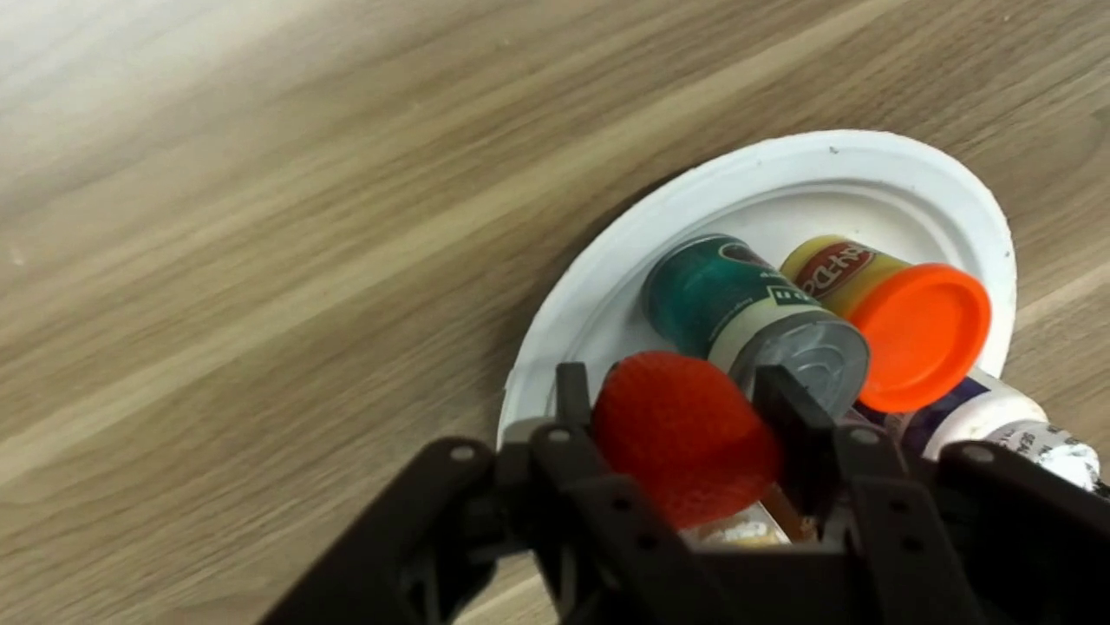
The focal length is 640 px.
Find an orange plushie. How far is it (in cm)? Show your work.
Location: (681, 433)
Endpoints: (613, 367), (753, 502)
Size in pixels = sqrt((753 - 613)**2 + (502 - 367)**2) = 194 px
Real size ~ 4.4 cm
Depth = focal length * real size / size in pixels = 640 * 4.4 / 194 = 14.5 cm
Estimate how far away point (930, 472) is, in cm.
12.2
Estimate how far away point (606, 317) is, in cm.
22.9
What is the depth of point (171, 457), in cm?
21.5
